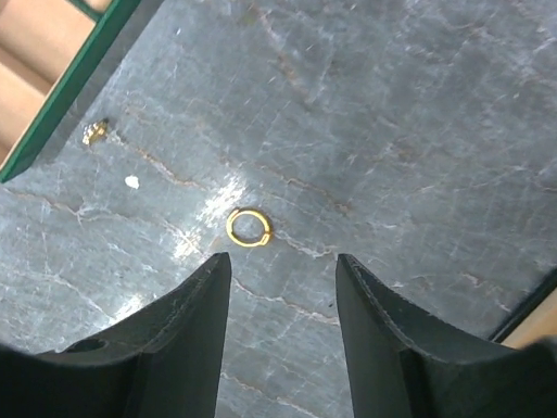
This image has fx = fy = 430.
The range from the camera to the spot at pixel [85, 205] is 224 mm.
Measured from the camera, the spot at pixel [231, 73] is 198 mm away.
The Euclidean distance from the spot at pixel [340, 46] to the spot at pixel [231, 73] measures 52 mm.
